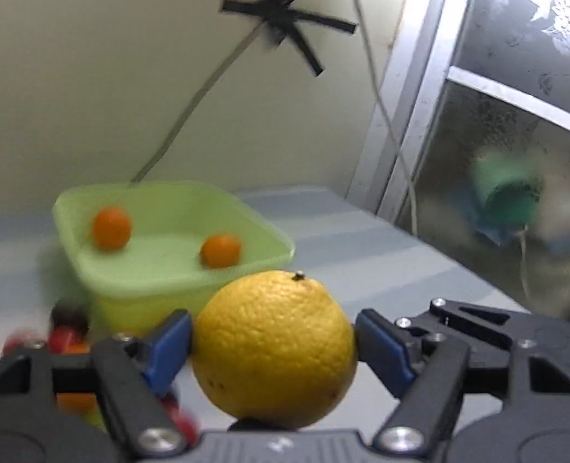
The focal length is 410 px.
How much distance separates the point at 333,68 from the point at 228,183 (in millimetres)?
242

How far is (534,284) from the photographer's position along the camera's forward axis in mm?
581

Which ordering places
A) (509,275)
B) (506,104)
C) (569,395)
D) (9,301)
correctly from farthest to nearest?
(509,275) → (506,104) → (9,301) → (569,395)

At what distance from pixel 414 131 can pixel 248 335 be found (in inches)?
25.70

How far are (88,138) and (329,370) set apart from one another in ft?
1.346

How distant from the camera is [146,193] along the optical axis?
1.331 ft

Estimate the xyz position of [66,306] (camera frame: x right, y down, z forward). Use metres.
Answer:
(-0.153, 0.053, 0.256)

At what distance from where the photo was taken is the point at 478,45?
58.2cm

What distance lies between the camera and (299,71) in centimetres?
56.2

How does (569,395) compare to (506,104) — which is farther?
(506,104)

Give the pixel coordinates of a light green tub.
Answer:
(139,279)

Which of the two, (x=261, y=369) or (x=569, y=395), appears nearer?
(x=569, y=395)

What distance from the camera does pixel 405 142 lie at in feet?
2.330

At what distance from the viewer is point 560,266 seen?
1.785 ft

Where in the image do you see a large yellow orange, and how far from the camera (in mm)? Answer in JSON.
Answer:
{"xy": [274, 351], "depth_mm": 126}

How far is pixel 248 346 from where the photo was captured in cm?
12.8

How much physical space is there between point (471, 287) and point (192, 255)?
0.339 m

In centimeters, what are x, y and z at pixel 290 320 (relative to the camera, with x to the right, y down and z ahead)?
(0.2, 2.9, 13.1)

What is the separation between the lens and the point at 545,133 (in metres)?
0.527
